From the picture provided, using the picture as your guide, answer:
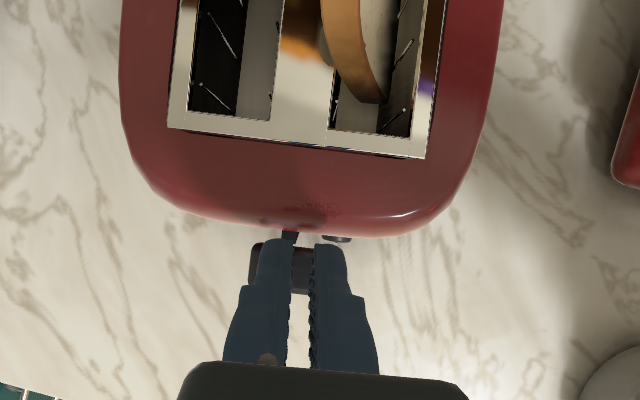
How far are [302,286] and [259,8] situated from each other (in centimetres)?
15.3

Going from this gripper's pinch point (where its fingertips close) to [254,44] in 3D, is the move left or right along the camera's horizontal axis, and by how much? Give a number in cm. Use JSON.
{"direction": "left", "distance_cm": 2.9}

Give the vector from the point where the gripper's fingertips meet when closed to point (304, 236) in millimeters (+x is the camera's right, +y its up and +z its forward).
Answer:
(-6, -7, 199)

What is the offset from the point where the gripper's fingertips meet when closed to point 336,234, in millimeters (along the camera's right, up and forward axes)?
(14, 8, 27)

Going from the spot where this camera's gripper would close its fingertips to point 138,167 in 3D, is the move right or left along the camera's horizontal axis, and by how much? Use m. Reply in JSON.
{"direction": "left", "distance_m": 0.067}

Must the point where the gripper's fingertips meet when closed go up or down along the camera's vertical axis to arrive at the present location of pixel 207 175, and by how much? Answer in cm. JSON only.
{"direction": "up", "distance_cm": 3.3}

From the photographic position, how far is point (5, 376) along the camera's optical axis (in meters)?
0.366

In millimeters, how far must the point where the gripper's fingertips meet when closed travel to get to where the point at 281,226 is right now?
27

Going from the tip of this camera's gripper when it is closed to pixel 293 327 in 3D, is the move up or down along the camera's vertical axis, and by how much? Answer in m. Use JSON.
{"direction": "down", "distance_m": 0.084}

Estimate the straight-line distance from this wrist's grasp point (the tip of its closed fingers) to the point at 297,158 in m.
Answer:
0.041

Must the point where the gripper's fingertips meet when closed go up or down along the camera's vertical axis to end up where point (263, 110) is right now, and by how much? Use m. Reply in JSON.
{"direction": "up", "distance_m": 0.073}

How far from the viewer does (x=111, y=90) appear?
0.360 metres

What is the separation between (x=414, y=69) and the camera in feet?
0.586

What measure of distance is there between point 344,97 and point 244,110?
56mm

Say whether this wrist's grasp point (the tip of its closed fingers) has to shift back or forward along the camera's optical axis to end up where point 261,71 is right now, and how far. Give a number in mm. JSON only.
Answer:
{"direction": "forward", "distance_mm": 75}

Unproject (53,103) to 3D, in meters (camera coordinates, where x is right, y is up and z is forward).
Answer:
(-0.220, 0.079, 0.360)

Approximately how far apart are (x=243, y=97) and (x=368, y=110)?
70 millimetres

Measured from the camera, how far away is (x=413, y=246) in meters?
0.367

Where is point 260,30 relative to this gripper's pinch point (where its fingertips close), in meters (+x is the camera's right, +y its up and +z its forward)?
(-0.026, 0.117, 0.075)

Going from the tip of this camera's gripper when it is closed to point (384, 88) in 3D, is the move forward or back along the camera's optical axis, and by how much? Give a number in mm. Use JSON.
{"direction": "forward", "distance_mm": 41}
